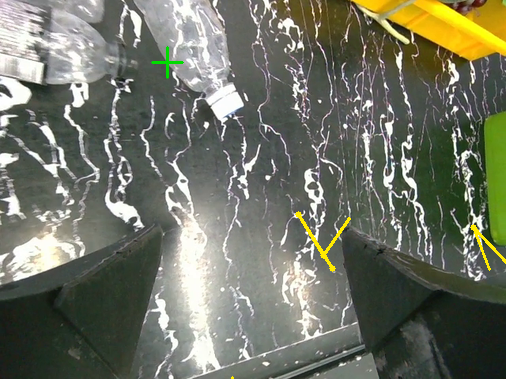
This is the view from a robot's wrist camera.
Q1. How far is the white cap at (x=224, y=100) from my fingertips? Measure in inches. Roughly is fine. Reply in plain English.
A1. The white cap at (x=224, y=100) lies roughly 7 inches from the fingertips.

